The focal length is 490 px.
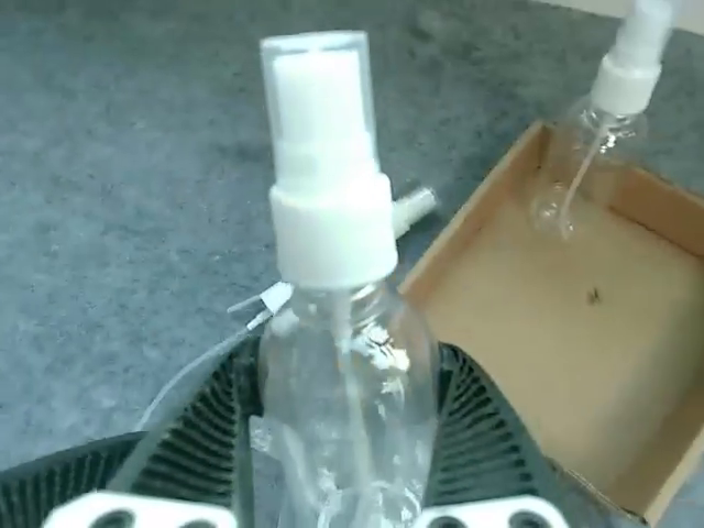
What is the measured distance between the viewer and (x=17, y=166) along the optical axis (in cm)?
37.6

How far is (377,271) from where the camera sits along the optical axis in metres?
0.109

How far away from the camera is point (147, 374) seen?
299 mm

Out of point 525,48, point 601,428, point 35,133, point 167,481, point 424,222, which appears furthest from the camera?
point 35,133

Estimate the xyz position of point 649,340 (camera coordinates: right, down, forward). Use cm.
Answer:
(15.2, 4.1, 26.6)

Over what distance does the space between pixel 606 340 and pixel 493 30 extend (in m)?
0.228

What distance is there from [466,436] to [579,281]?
215 mm

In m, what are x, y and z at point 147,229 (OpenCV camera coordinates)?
(-0.146, -0.024, 0.336)

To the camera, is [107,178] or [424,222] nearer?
[424,222]

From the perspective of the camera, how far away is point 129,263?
329 mm

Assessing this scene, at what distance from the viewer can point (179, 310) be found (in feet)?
1.018

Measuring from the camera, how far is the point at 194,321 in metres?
0.306

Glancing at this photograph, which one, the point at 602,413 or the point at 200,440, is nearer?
the point at 200,440

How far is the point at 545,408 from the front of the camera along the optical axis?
260mm

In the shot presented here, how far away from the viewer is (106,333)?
31.3cm

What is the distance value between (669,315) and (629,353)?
0.104ft

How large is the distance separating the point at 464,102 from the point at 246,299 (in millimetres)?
193

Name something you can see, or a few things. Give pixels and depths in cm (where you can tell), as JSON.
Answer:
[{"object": "cardboard box", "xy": [476, 234], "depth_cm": 30.1}, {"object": "capped bottle", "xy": [574, 164]}, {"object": "clear bottle", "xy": [341, 375]}]
